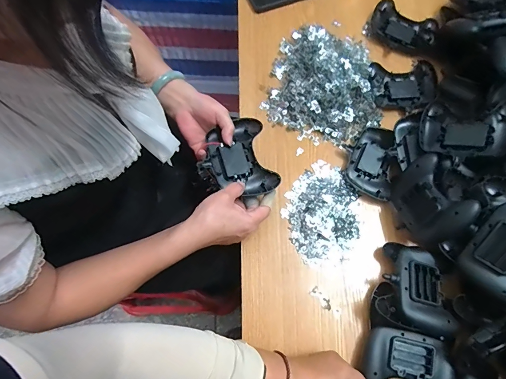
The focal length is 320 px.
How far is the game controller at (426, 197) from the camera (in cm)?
47.1
